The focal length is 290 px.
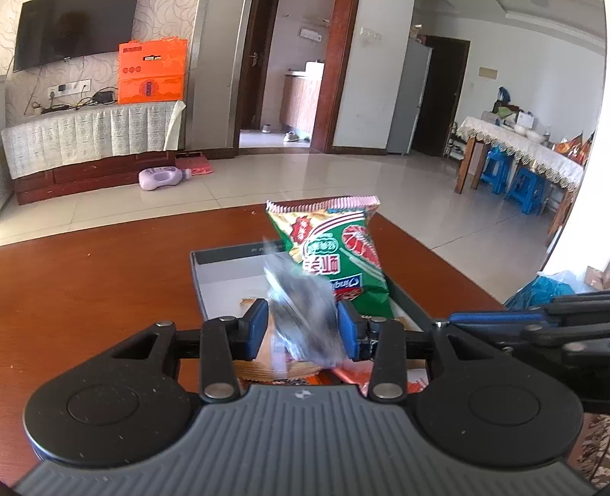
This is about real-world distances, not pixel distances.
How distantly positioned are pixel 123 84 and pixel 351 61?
204.2cm

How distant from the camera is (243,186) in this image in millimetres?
1730

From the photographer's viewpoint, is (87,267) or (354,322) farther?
(87,267)

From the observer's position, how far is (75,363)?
162mm

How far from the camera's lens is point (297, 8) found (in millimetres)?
2776

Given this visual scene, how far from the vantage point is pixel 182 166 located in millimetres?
1729

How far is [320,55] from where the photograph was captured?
3.357 m

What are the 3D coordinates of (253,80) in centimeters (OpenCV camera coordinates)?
(-65.1, -198.2, 312.5)

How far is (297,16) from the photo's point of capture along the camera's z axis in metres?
2.858

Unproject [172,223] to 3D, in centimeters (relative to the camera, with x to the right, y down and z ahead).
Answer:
(-18.6, -2.2, 37.0)

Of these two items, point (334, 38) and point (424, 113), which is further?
point (424, 113)

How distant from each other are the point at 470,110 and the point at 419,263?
14.603 feet

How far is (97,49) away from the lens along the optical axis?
3.834 feet

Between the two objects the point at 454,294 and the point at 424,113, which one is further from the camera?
the point at 424,113

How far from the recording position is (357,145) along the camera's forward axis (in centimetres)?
293.0

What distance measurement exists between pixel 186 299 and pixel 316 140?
2.779m

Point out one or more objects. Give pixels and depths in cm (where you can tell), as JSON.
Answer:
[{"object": "green shrimp-chip bag", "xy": [336, 252], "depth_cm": 24.1}, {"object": "brown desk", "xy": [95, 282], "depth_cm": 24.5}, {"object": "blurred clear nut packet", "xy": [301, 305]}, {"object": "purple bottle", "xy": [162, 179], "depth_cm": 149.5}]

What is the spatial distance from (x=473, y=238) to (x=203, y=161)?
1.925m
